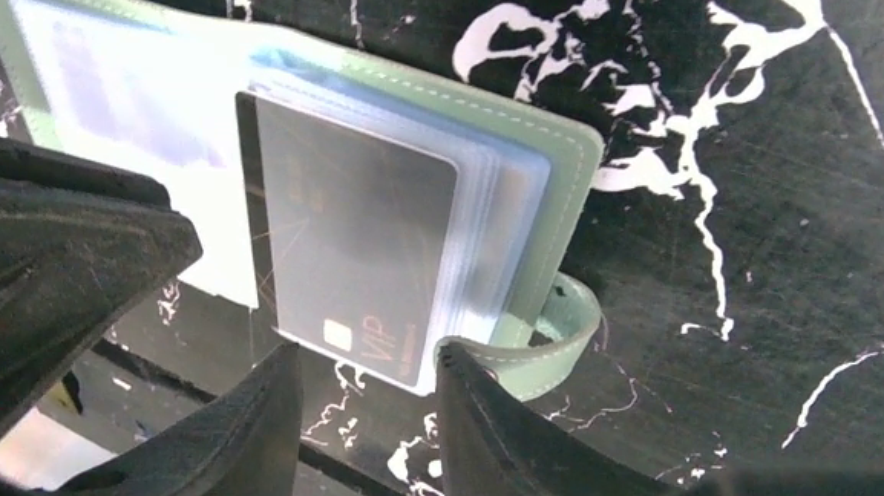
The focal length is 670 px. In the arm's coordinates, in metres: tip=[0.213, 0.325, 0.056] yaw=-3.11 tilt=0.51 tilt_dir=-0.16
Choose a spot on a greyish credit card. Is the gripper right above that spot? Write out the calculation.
Greyish credit card: pixel (348, 193)
Spot straight below the gripper: (420, 275)
Error right in the image ~ -0.020 m
Error up in the image ~ 0.019 m
Image right, in the arm's axes = (cos(yaw), sin(yaw)) = (cos(-3.11), sin(-3.11)) = (-1.000, -0.032)
Image up, in the arm's axes = (-sin(yaw), cos(yaw)) = (0.032, -1.000)
Move = error right * image right + error up * image up = -0.020 * (-1.000, -0.032) + 0.019 * (0.032, -1.000) = (0.021, -0.018) m
Goal = tip + move = (0.213, 0.325) + (0.021, -0.018) = (0.234, 0.307) m
Distance to move = sqrt(0.021**2 + (-0.018)**2) = 0.028 m
Lined up (within 0.02 m)? 0.028 >= 0.02, so no
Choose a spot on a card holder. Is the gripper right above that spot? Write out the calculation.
Card holder: pixel (271, 121)
Spot straight below the gripper: (420, 275)
Error right in the image ~ -0.040 m
Error up in the image ~ 0.033 m
Image right, in the arm's axes = (cos(yaw), sin(yaw)) = (cos(-3.11), sin(-3.11)) = (-1.000, -0.032)
Image up, in the arm's axes = (-sin(yaw), cos(yaw)) = (0.032, -1.000)
Move = error right * image right + error up * image up = -0.040 * (-1.000, -0.032) + 0.033 * (0.032, -1.000) = (0.041, -0.032) m
Goal = tip + move = (0.213, 0.325) + (0.041, -0.032) = (0.254, 0.293) m
Distance to move = sqrt(0.041**2 + (-0.032)**2) = 0.052 m
Lined up (within 0.02 m)? 0.052 >= 0.02, so no
